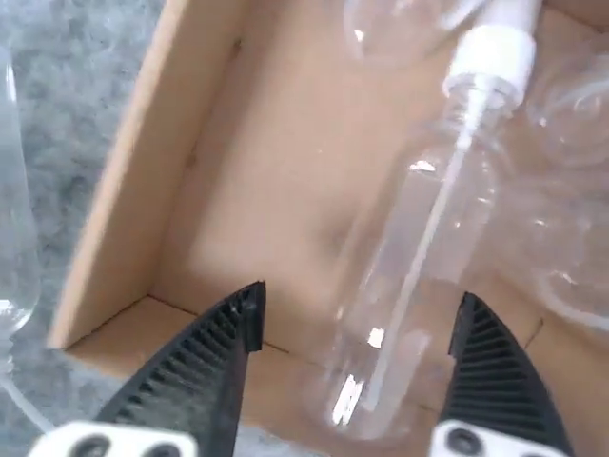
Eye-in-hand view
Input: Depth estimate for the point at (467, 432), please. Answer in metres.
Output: About 0.076 m
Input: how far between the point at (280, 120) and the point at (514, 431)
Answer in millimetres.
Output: About 122 mm
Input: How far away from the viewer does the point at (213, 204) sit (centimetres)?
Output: About 16.5 cm
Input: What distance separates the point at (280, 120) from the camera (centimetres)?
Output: About 16.0 cm
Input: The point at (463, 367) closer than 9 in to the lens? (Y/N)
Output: Y
